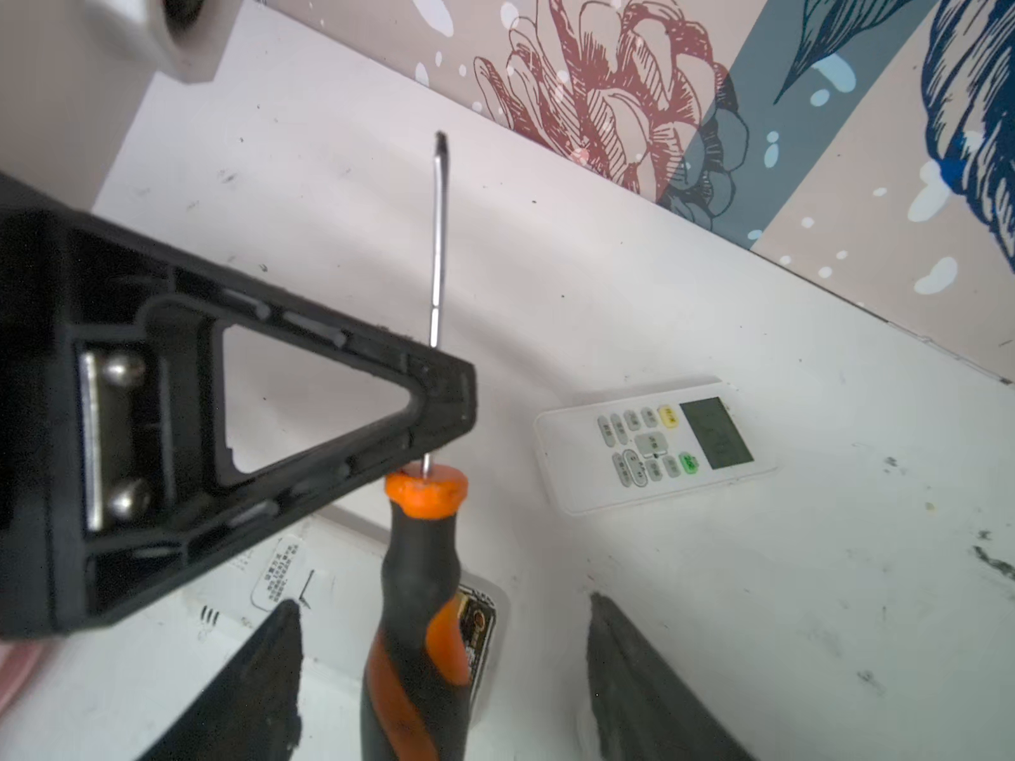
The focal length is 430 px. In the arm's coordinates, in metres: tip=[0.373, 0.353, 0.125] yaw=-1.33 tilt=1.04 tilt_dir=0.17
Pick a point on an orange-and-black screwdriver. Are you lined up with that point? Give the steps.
Orange-and-black screwdriver: at (422, 593)
Spot straight below the gripper: (443, 618)
Offset right in the image ~ -0.005 m
Offset up in the image ~ 0.004 m
Image right, in the arm's axes = (cos(yaw), sin(yaw)) = (cos(-1.33), sin(-1.33)) = (0.238, -0.971)
Image up, in the arm's axes = (-sin(yaw), cos(yaw)) = (0.971, 0.238)
Move = offset right * image right + offset up * image up = -0.005 * (0.238, -0.971) + 0.004 * (0.971, 0.238) = (0.003, 0.006) m
Target = tip + move = (0.373, 0.353) + (0.003, 0.006) = (0.376, 0.359) m
Distance to move = sqrt(0.003**2 + 0.006**2) = 0.007 m
Lined up (within 0.02 m)? 0.007 < 0.02, so yes
